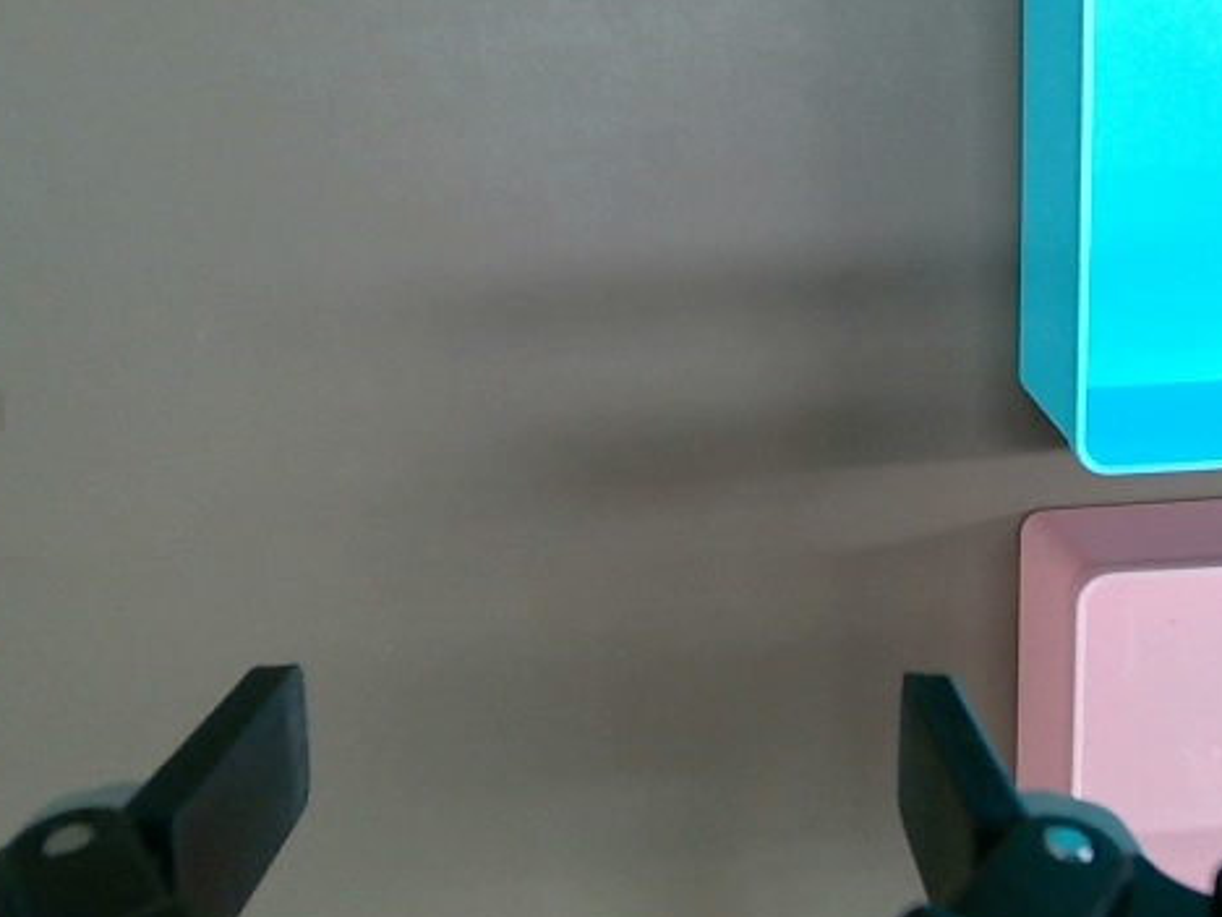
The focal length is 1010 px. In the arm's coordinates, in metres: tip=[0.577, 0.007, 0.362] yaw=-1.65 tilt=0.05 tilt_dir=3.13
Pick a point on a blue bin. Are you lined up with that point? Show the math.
Blue bin: pixel (1053, 95)
Spot straight below the gripper: (649, 330)
Gap right in the image ≈ 0.185 m
Gap up in the image ≈ 0.115 m
Image right, in the arm's axes = (cos(yaw), sin(yaw)) = (cos(-1.65), sin(-1.65)) = (-0.079, -0.997)
Image up, in the arm's axes = (-sin(yaw), cos(yaw)) = (0.997, -0.079)
Move = gap right * image right + gap up * image up = 0.185 * (-0.079, -0.997) + 0.115 * (0.997, -0.079) = (0.100, -0.194) m
Target = tip + move = (0.577, 0.007) + (0.100, -0.194) = (0.677, -0.187) m
Distance to move = sqrt(0.100^2 + (-0.194)^2) = 0.218 m
Lined up (within 0.02 m)? 0.218 >= 0.02, so no
